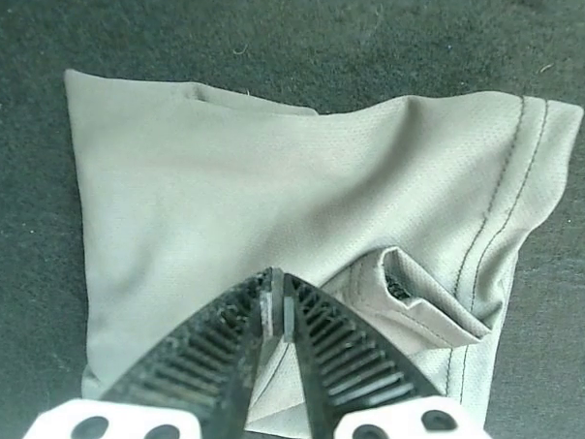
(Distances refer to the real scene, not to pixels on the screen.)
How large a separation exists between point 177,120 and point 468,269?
0.126 meters

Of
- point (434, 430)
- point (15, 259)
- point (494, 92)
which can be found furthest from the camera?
point (15, 259)

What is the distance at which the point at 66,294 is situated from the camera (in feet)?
0.686

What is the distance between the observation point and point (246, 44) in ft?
0.539

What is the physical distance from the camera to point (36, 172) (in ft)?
0.613

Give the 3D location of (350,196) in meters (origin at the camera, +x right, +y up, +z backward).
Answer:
(0.022, 0.009, -0.166)

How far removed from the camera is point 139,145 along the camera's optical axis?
16.5cm

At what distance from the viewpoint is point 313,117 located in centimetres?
16.2

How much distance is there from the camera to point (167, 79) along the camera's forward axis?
16.8 centimetres

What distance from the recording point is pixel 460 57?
164 mm

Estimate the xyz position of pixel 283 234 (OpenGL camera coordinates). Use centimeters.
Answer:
(-0.4, -0.6, -17.3)

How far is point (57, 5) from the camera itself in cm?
16.2

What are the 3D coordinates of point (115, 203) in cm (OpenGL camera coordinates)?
(-6.9, 0.6, -17.1)

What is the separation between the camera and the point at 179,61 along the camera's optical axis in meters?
0.167

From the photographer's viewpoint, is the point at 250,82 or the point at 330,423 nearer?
the point at 330,423

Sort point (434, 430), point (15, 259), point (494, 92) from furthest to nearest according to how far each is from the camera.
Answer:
1. point (15, 259)
2. point (494, 92)
3. point (434, 430)

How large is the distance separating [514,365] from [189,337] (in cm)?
18.4

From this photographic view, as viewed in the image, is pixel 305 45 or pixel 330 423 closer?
pixel 330 423

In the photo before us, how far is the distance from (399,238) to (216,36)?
103 millimetres

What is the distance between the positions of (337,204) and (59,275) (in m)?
0.134

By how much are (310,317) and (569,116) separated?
0.115m

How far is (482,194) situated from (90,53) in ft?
0.513

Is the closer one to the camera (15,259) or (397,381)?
(397,381)
